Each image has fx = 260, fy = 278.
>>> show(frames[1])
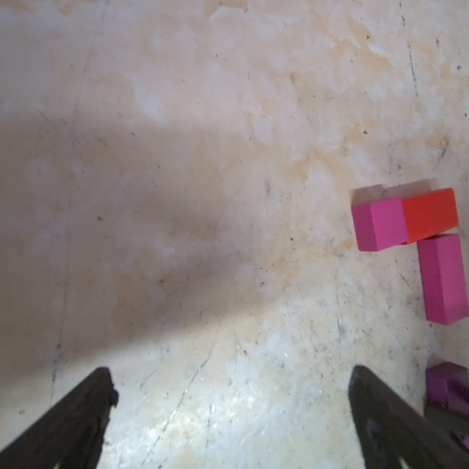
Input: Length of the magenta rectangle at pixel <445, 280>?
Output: 0.063 m
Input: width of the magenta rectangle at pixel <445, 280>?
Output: 0.032 m
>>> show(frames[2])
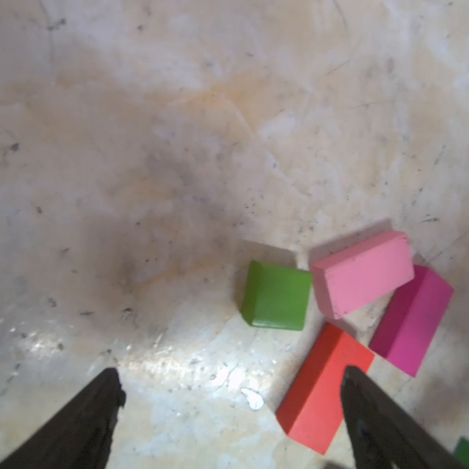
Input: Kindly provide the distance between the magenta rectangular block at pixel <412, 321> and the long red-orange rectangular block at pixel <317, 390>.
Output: 0.074 m
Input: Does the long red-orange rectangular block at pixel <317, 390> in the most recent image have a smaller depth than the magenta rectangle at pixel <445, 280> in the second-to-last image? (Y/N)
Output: Y
